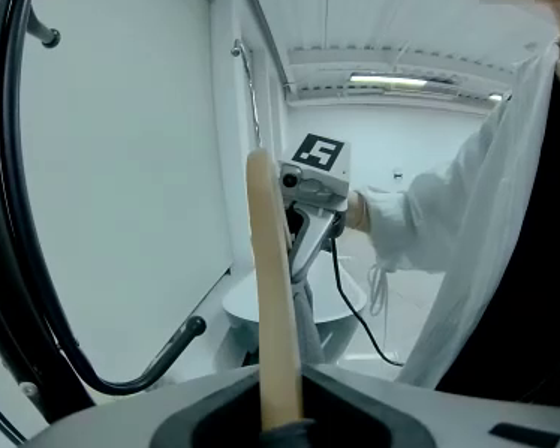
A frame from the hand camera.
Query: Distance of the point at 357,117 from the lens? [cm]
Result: 435.2 centimeters
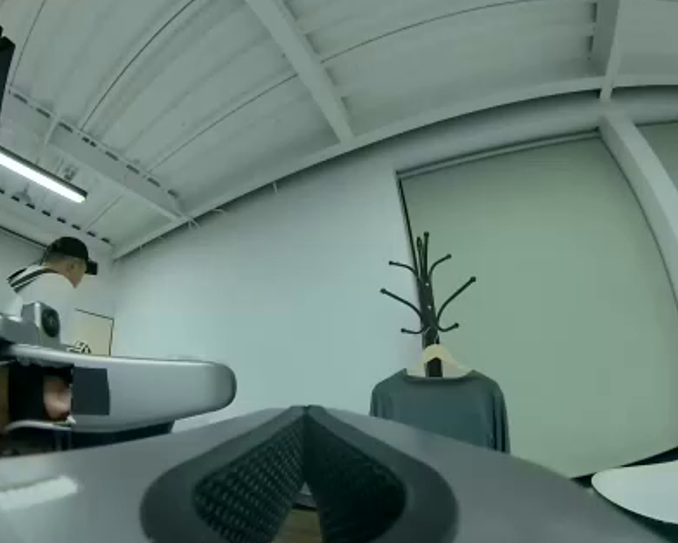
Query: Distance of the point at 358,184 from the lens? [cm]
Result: 185.7 centimeters
